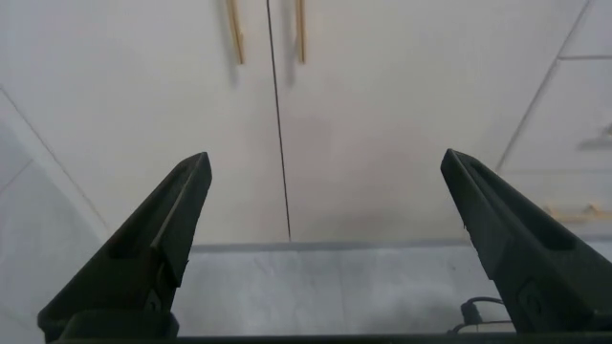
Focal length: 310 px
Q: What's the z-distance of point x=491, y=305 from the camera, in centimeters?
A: About 75.2 cm
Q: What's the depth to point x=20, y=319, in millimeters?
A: About 512 mm
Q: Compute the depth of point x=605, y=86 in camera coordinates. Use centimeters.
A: About 49.6 cm
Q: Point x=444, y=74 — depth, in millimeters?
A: About 465 mm
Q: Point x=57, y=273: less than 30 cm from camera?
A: Nope
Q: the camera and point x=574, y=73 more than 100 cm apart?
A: Nope
